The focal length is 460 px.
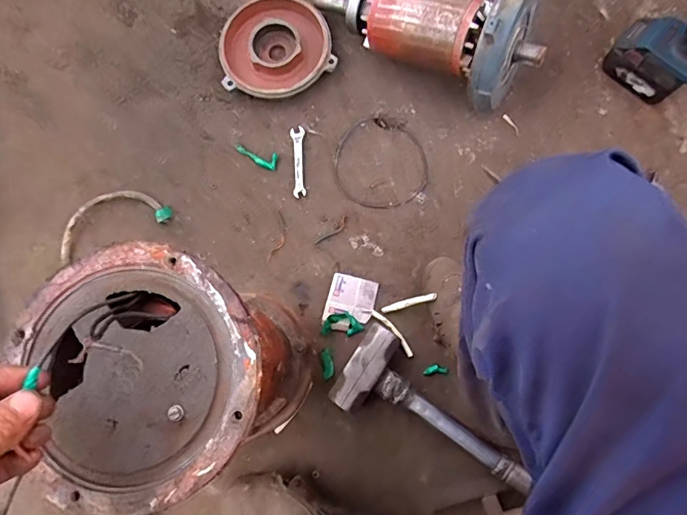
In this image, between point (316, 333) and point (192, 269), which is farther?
point (316, 333)

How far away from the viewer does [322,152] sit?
747 mm

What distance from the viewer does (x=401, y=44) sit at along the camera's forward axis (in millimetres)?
689

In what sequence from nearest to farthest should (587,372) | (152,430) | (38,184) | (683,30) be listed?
(587,372) < (152,430) < (683,30) < (38,184)

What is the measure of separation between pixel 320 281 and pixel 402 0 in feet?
1.41

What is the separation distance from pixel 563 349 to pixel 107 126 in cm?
76.3

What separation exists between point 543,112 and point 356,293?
41.6 centimetres

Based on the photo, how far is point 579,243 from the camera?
246 millimetres

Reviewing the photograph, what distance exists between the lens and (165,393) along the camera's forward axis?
12.52 inches

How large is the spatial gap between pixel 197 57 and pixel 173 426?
0.67m

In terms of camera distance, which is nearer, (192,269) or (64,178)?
(192,269)

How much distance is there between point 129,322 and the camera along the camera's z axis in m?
0.33

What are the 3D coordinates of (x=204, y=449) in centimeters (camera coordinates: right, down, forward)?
(-9.6, 13.2, 31.2)

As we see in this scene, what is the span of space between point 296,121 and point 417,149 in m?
0.20

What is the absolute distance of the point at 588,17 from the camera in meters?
0.76

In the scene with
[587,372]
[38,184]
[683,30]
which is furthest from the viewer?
[38,184]

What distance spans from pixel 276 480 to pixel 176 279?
41.0 cm

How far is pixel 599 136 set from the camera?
28.74 inches

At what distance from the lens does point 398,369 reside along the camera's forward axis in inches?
26.22

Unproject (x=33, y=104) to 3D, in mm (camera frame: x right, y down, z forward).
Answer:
(-513, -252, 760)

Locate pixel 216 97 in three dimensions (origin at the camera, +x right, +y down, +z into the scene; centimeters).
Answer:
(-21.1, -26.7, 76.6)

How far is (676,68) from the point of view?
25.53 inches

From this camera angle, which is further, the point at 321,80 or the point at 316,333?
the point at 321,80
